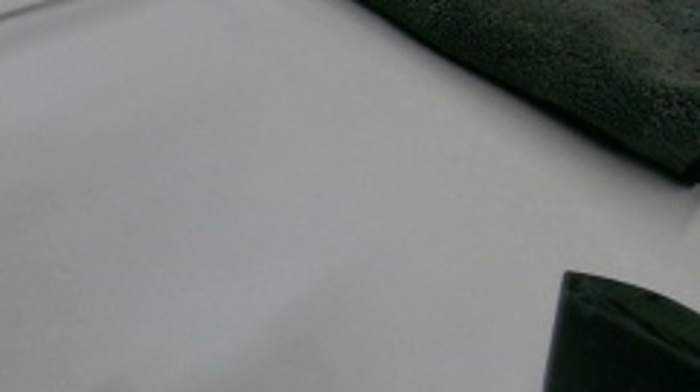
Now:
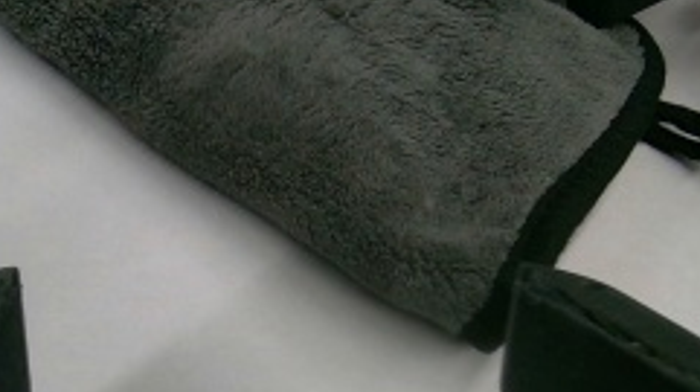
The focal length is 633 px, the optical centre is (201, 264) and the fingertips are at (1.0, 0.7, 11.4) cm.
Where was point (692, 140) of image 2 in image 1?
out of view
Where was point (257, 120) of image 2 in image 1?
[525, 9]
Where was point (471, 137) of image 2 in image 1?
[679, 37]
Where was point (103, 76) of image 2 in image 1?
out of view
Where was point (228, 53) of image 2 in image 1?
out of view
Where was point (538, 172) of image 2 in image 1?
out of view
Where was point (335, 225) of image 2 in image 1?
[600, 75]
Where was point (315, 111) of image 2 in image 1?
[569, 5]
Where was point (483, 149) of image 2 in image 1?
[689, 45]
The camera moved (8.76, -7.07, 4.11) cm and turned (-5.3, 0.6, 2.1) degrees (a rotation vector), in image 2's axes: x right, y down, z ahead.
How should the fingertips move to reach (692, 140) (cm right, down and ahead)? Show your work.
Same point in image 1: out of view, so can't triangulate
Depth by eye ~ 20.2 cm
Right of the camera ~ 15.9 cm
Down from the camera ~ -4.0 cm
From the fingertips = (right, down, depth) - fingertips = (15.9, -4.0, 20.2) - (1.0, 0.7, 11.4) = (14.9, -4.7, 8.8) cm
Between the fingers? no
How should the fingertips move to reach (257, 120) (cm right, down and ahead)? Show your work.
Same point in image 1: (525, 9)
Lens distortion: small
Corrected for the turn = (525, 9) rotated by (5.3, -0.6, -2.1) degrees = (520, -73)
Shift in x = 520 - 257 = 263 px
Pixels from centre = 520 - 201 = 319 px
Depth = (focal length * move right - pixels from centre * move ahead) / shift = (633 * 8.76 - 319 * 4.11) / 263 = (5545.08 - 1311.09) / 263 = 4233.99 / 263 = 16.1 cm
Right of the camera = (x - centre x) * depth / focal length = (257 - 201) * 16.1 / 633 = 1.4 cm
Down from the camera = (y - centre y) * depth / focal length = (120 - 264) * 16.1 / 633 = -3.7 cm
From the fingertips = (right, down, depth) - fingertips = (1.4, -3.7, 16.1) - (1.0, 0.7, 11.4) = (0.4, -4.4, 4.7) cm
Between the fingers? no
